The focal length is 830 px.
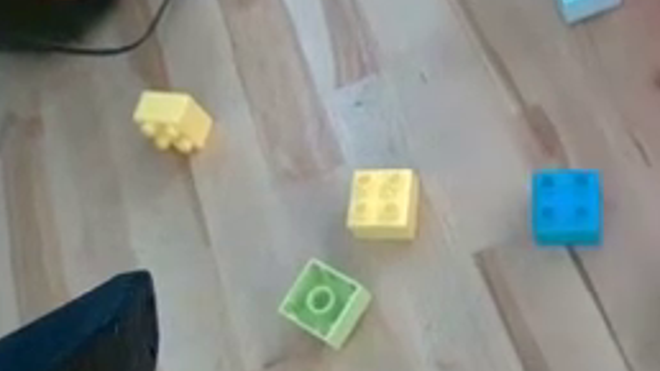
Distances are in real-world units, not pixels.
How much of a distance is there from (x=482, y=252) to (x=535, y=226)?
0.116ft

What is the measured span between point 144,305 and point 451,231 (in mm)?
338

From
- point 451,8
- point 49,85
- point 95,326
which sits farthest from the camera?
point 49,85

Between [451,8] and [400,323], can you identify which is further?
[451,8]

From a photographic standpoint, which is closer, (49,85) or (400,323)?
(400,323)

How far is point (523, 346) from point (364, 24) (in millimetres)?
219

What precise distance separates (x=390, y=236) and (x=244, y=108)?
13.3 cm

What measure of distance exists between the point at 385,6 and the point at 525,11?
8.6 centimetres

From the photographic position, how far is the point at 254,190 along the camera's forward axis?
0.48 m

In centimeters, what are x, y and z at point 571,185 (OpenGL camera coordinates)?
(11.7, 0.0, -39.7)

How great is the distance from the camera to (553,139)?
1.418 ft

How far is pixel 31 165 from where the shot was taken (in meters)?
0.54

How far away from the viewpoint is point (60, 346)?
84 millimetres

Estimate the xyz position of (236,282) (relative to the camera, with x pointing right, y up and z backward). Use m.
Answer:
(-0.050, -0.052, -0.457)

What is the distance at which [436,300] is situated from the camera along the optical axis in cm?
41.6

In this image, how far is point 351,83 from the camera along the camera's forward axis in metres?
0.49

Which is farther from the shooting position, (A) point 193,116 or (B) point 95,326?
(A) point 193,116

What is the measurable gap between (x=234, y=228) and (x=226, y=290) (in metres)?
0.04

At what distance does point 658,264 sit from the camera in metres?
0.39

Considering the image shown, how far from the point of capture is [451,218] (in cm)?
43.3

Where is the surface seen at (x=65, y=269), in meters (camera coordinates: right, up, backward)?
(-0.154, -0.049, -0.498)

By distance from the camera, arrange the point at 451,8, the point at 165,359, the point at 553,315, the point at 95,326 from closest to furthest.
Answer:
the point at 95,326 < the point at 553,315 < the point at 165,359 < the point at 451,8

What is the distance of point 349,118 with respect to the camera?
0.48 metres
